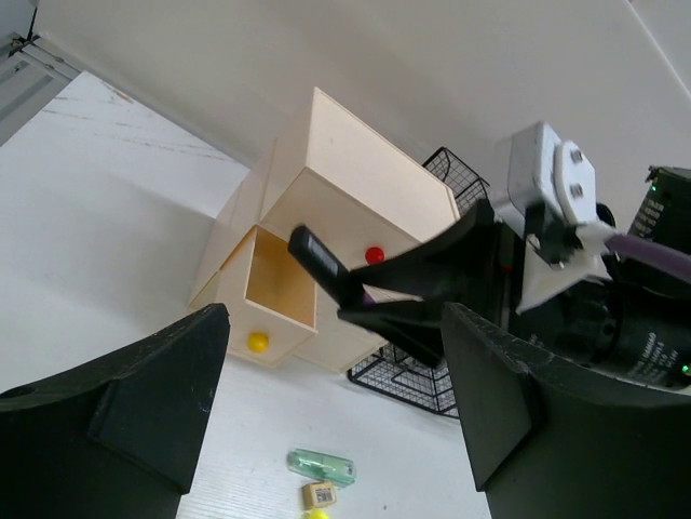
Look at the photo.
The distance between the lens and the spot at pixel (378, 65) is 64 cm.
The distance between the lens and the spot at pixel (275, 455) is 45 cm.
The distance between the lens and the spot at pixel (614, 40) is 62 cm.
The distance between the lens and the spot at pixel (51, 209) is 45 cm.
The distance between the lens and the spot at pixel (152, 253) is 50 cm.
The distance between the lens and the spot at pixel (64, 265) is 42 cm.
